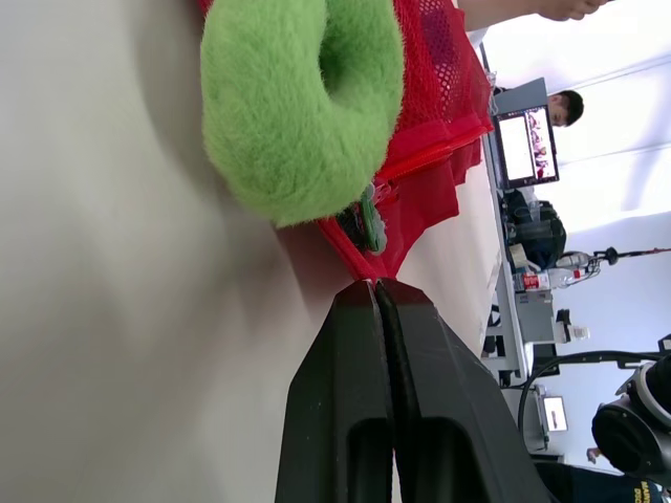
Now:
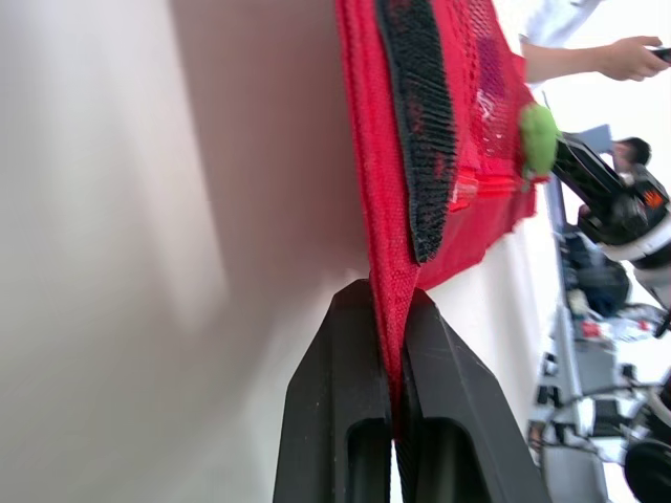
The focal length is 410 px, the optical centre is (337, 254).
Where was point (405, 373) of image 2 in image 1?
on the gripper
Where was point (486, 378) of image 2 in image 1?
on the gripper
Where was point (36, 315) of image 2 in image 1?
out of view
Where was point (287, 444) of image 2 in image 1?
on the gripper
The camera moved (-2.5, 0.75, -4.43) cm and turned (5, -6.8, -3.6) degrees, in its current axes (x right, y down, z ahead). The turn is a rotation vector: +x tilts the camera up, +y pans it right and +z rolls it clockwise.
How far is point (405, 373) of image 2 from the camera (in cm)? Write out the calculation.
Match in image 1: it moves with the camera, so can't triangulate
Depth by eye ≈ 6.4 cm
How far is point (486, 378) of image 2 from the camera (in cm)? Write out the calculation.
Match in image 1: it moves with the camera, so can't triangulate
Depth by eye ≈ 6.5 cm
